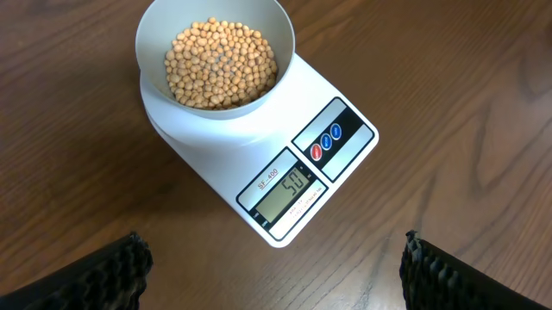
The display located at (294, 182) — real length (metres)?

0.052m

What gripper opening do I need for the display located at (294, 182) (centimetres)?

1.9cm

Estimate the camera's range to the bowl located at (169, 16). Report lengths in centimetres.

22.8cm

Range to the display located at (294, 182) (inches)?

10.1in

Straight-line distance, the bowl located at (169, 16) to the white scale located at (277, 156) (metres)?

0.148m

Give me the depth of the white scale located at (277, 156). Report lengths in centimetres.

25.7cm

